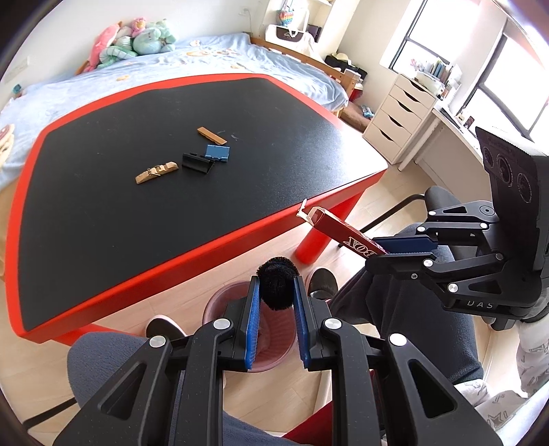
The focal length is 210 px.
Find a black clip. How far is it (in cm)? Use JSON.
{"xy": [196, 163], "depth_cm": 24.7}
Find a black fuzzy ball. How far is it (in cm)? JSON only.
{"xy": [276, 283], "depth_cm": 11.5}
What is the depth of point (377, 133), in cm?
138.7
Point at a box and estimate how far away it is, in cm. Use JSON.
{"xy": [337, 231], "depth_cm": 14.5}
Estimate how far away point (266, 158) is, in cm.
30.0
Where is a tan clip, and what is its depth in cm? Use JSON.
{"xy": [156, 171], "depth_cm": 22.9}
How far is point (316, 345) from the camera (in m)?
0.070
